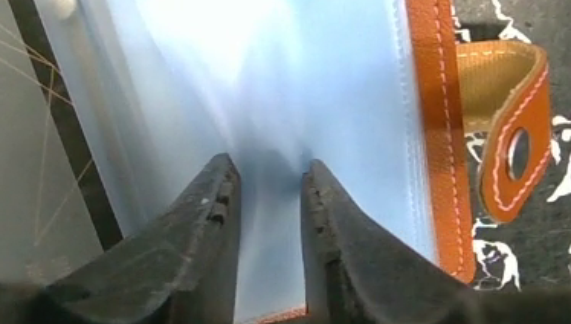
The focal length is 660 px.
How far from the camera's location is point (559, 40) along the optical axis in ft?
0.476

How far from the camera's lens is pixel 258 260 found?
16.0cm

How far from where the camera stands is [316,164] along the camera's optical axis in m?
0.142

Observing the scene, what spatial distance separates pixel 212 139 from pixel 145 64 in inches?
0.87

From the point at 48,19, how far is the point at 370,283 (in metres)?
0.089

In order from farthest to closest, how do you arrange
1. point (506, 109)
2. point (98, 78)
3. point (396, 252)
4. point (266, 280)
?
point (266, 280) → point (98, 78) → point (506, 109) → point (396, 252)

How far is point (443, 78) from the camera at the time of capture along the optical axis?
144 mm

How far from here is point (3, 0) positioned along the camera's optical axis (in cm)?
13.0

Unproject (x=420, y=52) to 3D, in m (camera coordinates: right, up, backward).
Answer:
(0.029, 0.024, -0.141)

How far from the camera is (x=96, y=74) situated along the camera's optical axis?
138mm

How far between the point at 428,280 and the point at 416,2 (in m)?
0.073

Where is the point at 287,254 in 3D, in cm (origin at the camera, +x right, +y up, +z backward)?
(0.1, -2.2, -16.1)

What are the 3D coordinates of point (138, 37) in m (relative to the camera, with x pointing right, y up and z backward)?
(-0.031, 0.026, -0.135)

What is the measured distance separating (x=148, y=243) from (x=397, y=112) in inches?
2.81

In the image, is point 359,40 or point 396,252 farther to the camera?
point 359,40

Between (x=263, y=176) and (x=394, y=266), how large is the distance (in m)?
0.066

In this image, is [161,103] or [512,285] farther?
[512,285]

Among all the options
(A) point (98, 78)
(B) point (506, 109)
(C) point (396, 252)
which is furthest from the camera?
(A) point (98, 78)

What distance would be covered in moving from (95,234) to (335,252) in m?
0.076

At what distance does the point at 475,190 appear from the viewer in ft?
0.531

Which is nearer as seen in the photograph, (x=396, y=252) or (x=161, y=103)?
(x=396, y=252)

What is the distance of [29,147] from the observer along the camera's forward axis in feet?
0.463

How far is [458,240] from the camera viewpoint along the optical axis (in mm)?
163
